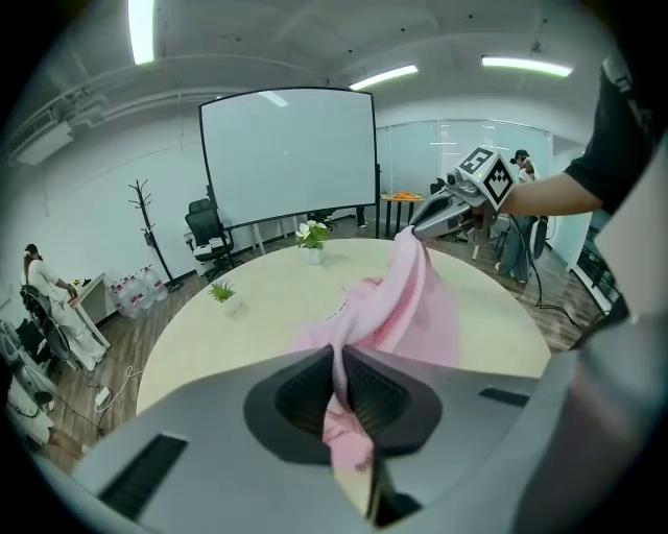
(1) Distance of the spot at (357, 248) from the lens?
A. 1.90 m
B. 0.66 m
C. 1.12 m
Solution: B.
(2) Distance of the spot at (210, 252) from the lens?
A. 1.74 m
B. 1.01 m
Solution: A.
(3) Distance of the spot at (440, 147) from the lens?
A. 2.28 m
B. 5.00 m
Solution: A.
(4) Distance of the spot at (333, 223) from the lens?
A. 3.88 m
B. 5.77 m
Solution: A.
(5) Distance of the spot at (474, 301) from the lens?
A. 0.14 m
B. 0.07 m
C. 0.30 m
D. 0.03 m
Solution: C.
(6) Distance of the spot at (305, 272) from the lens?
A. 0.88 m
B. 0.52 m
Solution: B.
(7) Checking: how far is the spot at (229, 235) from my camera right now?
A. 2.02 m
B. 3.89 m
C. 1.05 m
Solution: A.
